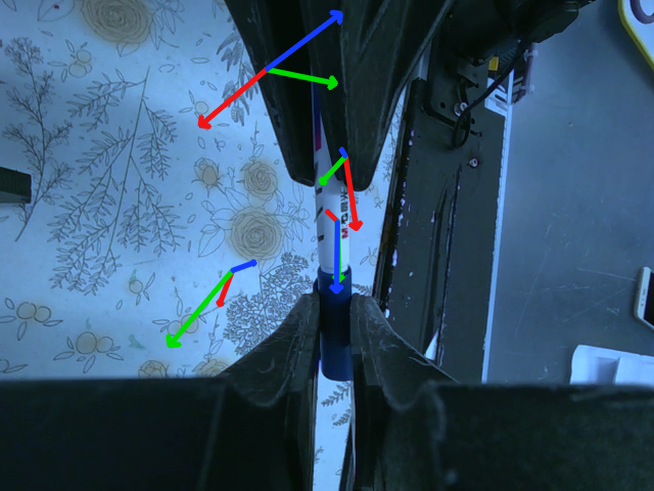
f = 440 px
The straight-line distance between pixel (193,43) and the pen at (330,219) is 9.9 inches.
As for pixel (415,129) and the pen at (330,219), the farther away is pixel (415,129).
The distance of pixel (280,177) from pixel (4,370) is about 8.3 inches.
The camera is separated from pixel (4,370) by 9.9 inches.
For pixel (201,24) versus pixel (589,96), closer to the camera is pixel (201,24).
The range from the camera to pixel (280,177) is 13.4 inches.
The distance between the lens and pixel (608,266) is 21.2 inches.
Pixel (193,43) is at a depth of 12.5 inches.
